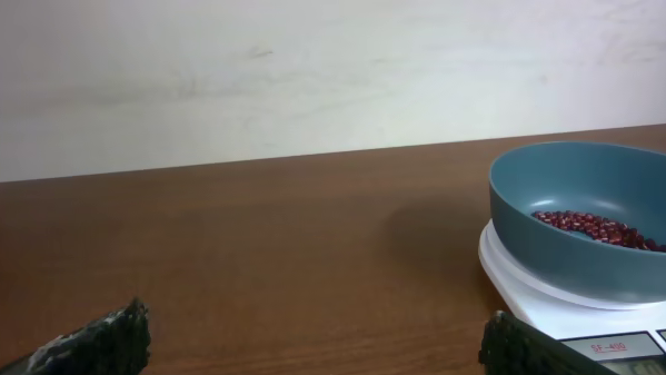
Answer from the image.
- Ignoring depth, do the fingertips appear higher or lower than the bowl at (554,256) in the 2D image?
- The fingertips are lower in the 2D image.
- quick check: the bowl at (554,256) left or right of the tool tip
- For the bowl at (554,256), it's right.
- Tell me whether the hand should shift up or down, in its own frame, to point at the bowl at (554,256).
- Shift down.
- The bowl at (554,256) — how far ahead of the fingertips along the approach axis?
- 13.4 cm in the pointing direction.
